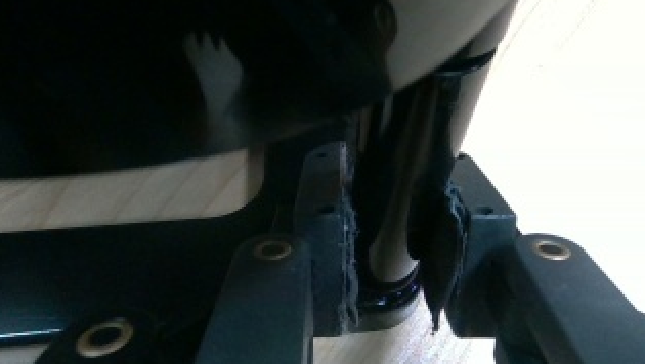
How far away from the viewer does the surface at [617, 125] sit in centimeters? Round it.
15 centimeters.
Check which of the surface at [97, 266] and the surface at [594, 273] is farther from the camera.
The surface at [97, 266].
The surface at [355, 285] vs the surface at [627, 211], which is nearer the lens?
The surface at [355, 285].
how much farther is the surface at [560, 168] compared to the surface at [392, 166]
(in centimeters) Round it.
6 centimeters.
